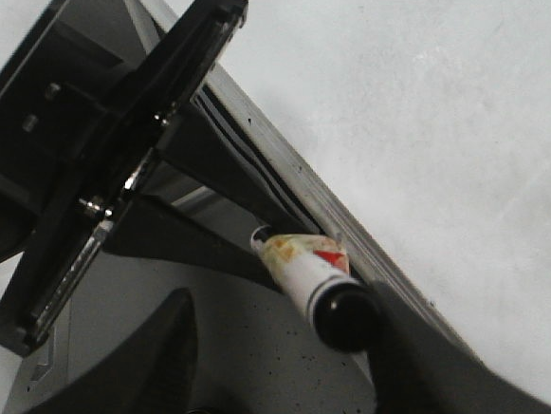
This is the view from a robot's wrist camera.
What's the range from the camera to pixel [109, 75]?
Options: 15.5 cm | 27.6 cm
15.5 cm
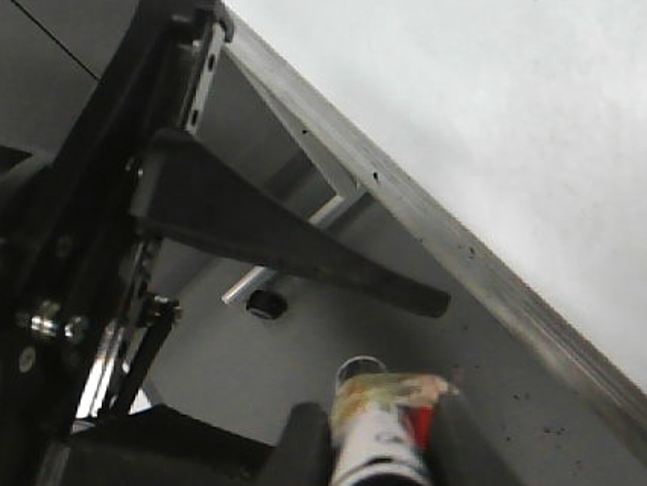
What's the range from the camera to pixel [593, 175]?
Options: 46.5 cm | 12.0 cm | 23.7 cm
23.7 cm
